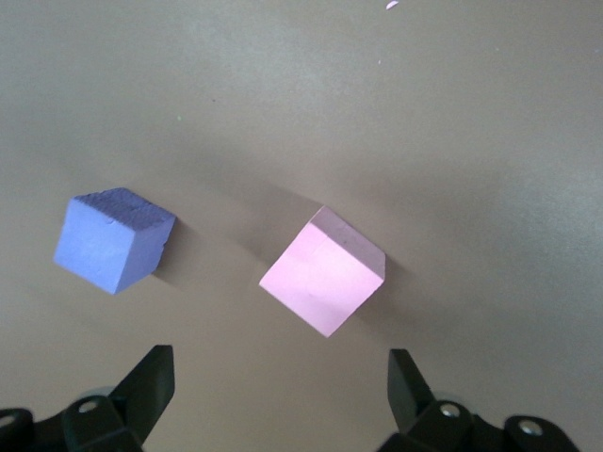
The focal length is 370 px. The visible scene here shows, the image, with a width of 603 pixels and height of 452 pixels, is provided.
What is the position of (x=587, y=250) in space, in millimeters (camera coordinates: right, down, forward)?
(206, 15, 263)

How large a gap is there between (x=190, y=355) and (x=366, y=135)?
0.27 m

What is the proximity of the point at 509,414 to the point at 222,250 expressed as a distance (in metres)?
0.28

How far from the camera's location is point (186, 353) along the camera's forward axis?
0.36 metres

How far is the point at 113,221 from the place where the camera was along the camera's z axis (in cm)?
27.3

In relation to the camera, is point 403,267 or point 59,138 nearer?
point 403,267

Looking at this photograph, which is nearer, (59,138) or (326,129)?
(326,129)

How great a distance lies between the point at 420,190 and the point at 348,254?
8.4cm

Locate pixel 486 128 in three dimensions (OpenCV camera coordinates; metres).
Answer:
(0.128, -0.072, 0.256)

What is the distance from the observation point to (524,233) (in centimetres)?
26.8

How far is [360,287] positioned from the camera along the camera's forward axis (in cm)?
24.3

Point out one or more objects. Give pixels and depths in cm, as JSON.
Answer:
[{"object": "loose pink block", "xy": [325, 273], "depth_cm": 24.6}, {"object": "loose purple block", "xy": [112, 241], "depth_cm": 27.6}]

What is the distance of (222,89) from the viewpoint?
0.939 feet

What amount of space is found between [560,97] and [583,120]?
0.02m

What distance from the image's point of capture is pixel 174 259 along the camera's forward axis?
335 millimetres

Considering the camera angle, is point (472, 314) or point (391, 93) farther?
point (472, 314)

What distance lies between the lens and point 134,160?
31.8 cm

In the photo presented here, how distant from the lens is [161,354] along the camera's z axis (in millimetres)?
140
